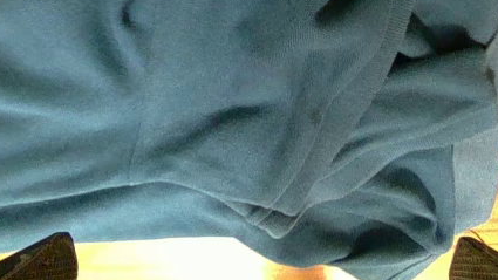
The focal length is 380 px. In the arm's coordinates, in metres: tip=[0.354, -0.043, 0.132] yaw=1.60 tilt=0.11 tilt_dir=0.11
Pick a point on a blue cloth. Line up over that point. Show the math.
Blue cloth: at (256, 84)
Spot straight below the gripper: (263, 74)
Error right in the picture ≈ -0.003 m
Error up in the picture ≈ -0.007 m
Picture right, in the arm's axes = (cos(yaw), sin(yaw)) = (cos(1.60), sin(1.60)) = (-0.029, 1.000)
Picture up, in the arm's axes = (-sin(yaw), cos(yaw)) = (-1.000, -0.029)
Move = error right × picture right + error up × picture up = -0.003 × (-0.029, 1.000) + (-0.007) × (-1.000, -0.029) = (0.007, -0.003) m
Target = tip + move = (0.354, -0.043) + (0.007, -0.003) = (0.361, -0.046) m
Length of the move = √(0.007² + (-0.003)²) = 0.008 m
Lined up before moving (within 0.02 m)? 0.008 < 0.02, so yes
